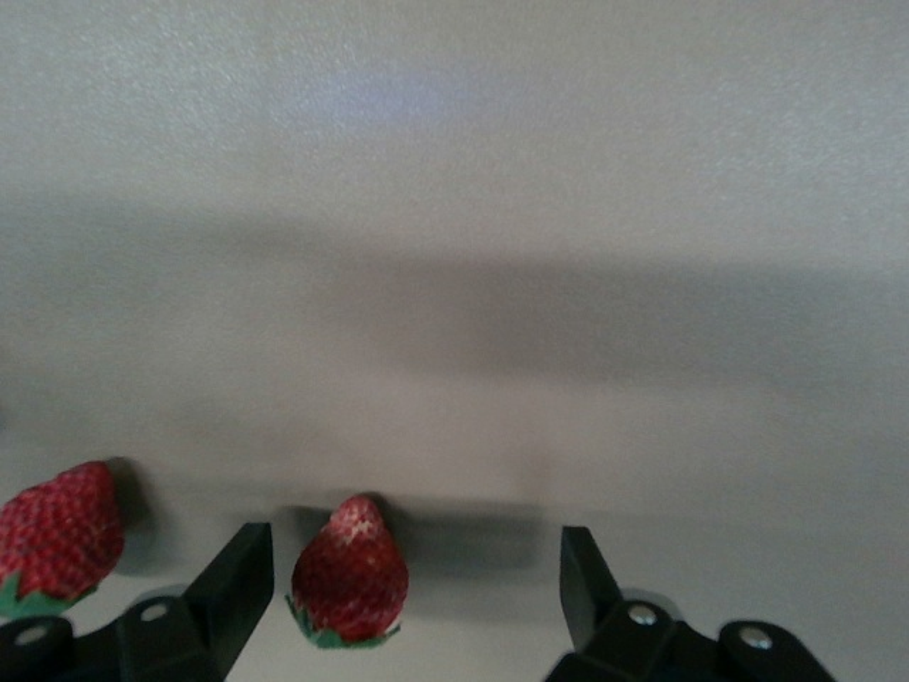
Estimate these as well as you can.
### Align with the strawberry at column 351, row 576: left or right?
left

